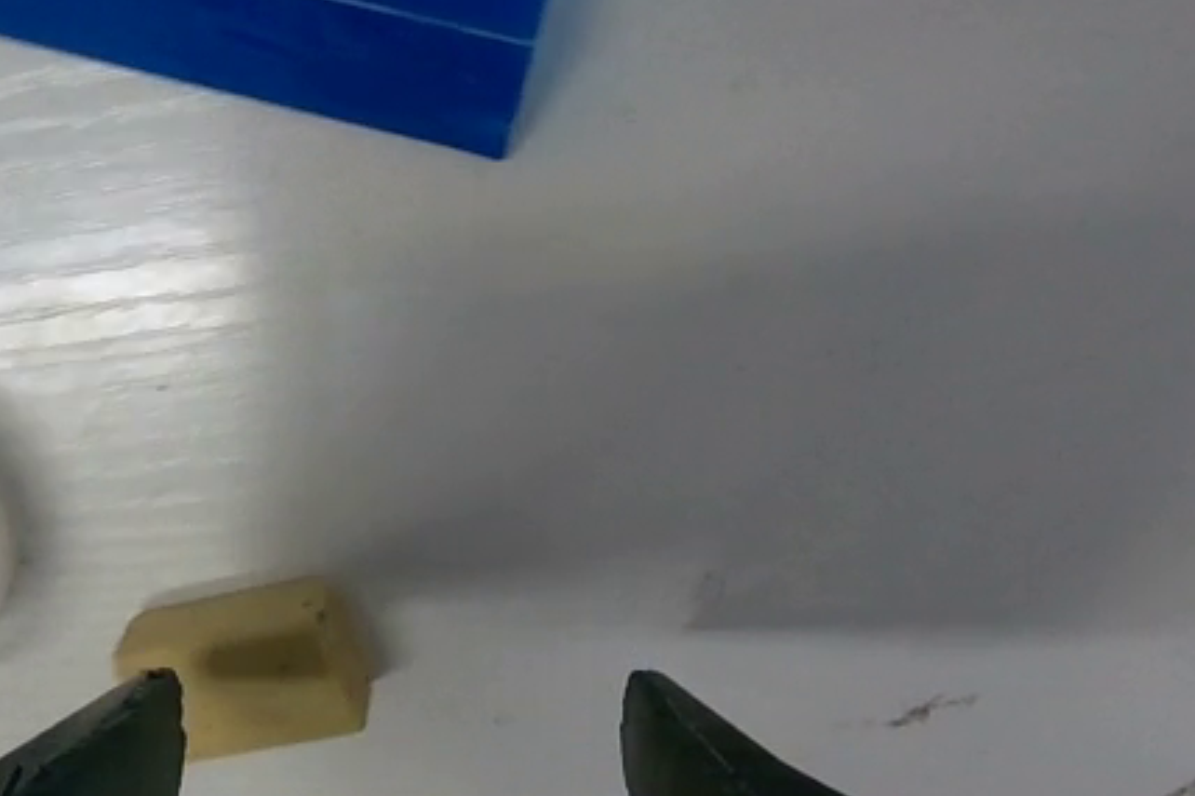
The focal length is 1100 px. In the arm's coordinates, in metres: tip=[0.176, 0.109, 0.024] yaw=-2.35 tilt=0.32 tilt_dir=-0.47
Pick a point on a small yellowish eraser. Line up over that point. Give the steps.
Small yellowish eraser: pixel (266, 660)
Where the gripper would land: (414, 617)
Gap right in the image ≈ -0.021 m
Gap up in the image ≈ -0.001 m
Image right, in the arm's axes = (cos(yaw), sin(yaw)) = (cos(-2.35), sin(-2.35)) = (-0.703, -0.711)
Image up, in the arm's axes = (-sin(yaw), cos(yaw)) = (0.711, -0.703)
Move = gap right * image right + gap up * image up = -0.021 * (-0.703, -0.711) + (-0.001) * (0.711, -0.703) = (0.014, 0.016) m
Target = tip + move = (0.176, 0.109) + (0.014, 0.016) = (0.190, 0.125) m
Distance to move = sqrt(0.014^2 + 0.016^2) = 0.021 m
Already lined up (within 0.02 m)? 0.021 >= 0.02, so no
